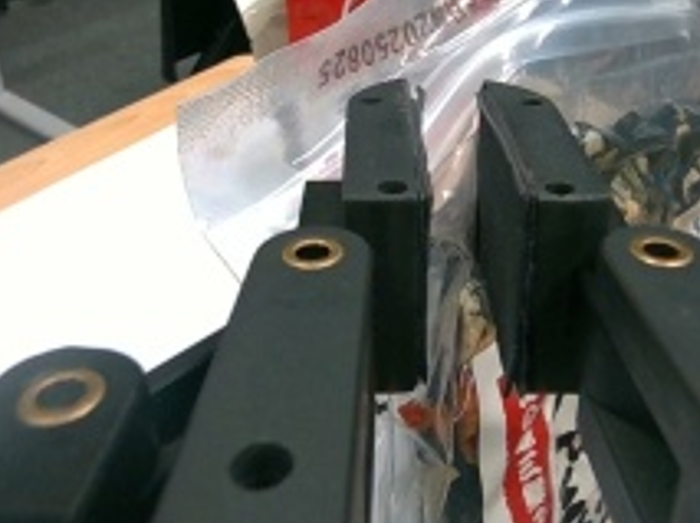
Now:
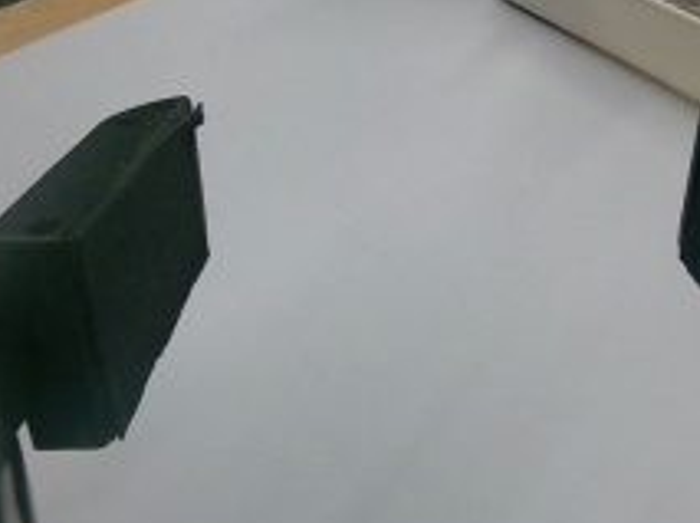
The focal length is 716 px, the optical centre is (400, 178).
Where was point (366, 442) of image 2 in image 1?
out of view
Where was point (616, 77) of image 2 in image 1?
hidden
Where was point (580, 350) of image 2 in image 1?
out of view
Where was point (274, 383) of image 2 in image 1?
out of view
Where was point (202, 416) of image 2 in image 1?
out of view
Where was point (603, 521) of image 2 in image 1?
out of view
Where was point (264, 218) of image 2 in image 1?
hidden
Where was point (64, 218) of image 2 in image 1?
on the gripper
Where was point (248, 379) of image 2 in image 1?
out of view
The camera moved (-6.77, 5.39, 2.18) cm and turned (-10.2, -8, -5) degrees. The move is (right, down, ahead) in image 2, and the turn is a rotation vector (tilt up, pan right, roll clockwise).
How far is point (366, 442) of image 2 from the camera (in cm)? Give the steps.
Match in image 1: out of view, so can't triangulate
Depth: about 24.2 cm
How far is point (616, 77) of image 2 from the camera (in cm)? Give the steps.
Match in image 1: hidden, so can't triangulate
Depth: about 40.3 cm
